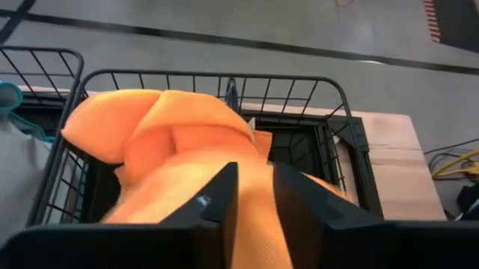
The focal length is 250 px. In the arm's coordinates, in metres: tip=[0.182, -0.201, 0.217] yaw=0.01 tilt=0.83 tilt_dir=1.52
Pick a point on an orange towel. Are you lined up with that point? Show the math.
Orange towel: at (170, 133)
Going straight down, the gripper lands at: (236, 226)
Gap right in the image: about -0.073 m
Gap up in the image: about 0.082 m
Image right, in the arm's axes = (cos(yaw), sin(yaw)) = (cos(0.01), sin(0.01)) = (1.000, 0.010)
Image up, in the arm's axes = (-sin(yaw), cos(yaw)) = (-0.010, 1.000)
Move = gap right * image right + gap up * image up = -0.073 * (1.000, 0.010) + 0.082 * (-0.010, 1.000) = (-0.074, 0.081) m
Target = tip + move = (0.182, -0.201) + (-0.074, 0.081) = (0.108, -0.120) m
Distance to move = sqrt((-0.074)^2 + 0.081^2) = 0.110 m
Lined up (within 0.02 m)? 0.110 >= 0.02, so no
